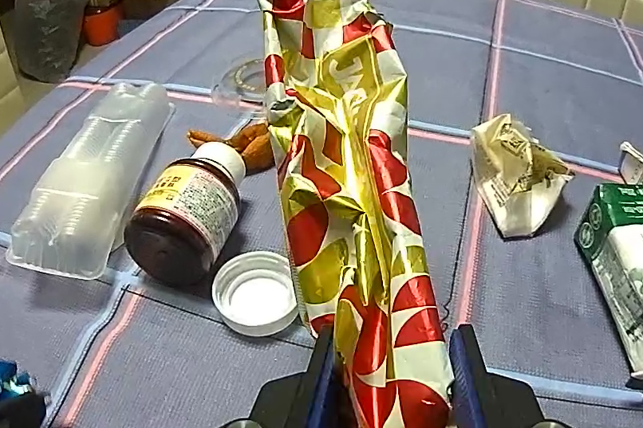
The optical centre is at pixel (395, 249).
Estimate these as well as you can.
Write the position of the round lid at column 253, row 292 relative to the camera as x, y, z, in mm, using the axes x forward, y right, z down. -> [214, -64, 30]
